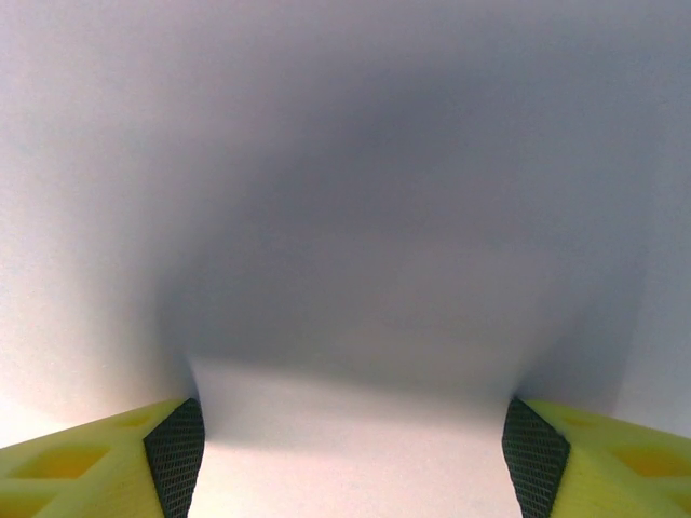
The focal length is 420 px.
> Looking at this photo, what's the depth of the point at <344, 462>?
Its depth is about 3.9 in.
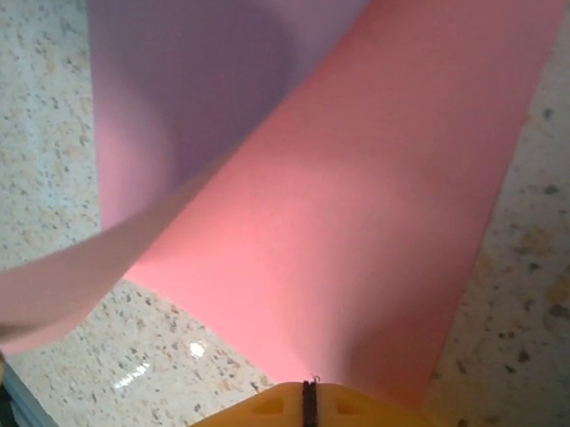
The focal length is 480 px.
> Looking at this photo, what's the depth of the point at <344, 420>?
Its depth is about 2.9 in.
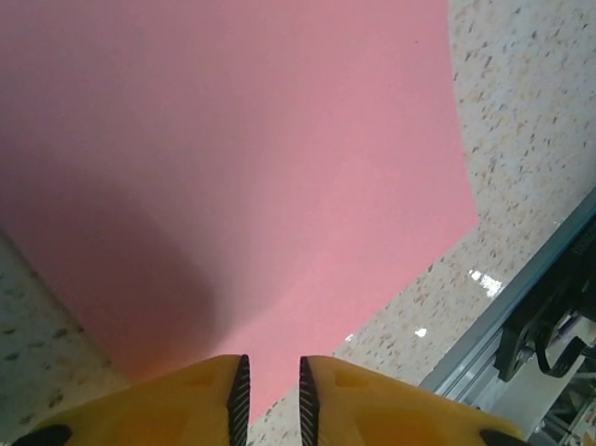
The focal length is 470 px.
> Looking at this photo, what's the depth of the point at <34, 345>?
Its depth is about 2.8 in.
